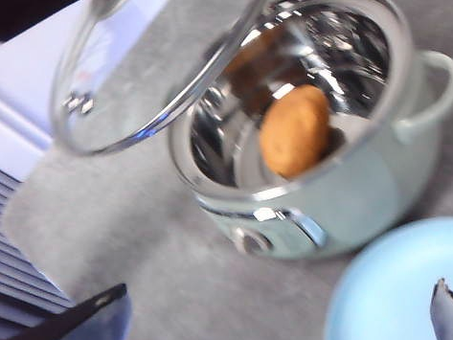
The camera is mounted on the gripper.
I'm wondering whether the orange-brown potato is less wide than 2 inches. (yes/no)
No.

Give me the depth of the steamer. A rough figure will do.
Roughly 13 inches.

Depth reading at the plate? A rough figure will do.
Roughly 14 inches.

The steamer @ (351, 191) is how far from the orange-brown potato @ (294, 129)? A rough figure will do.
Roughly 4 inches.

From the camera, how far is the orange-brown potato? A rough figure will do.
Roughly 16 inches.

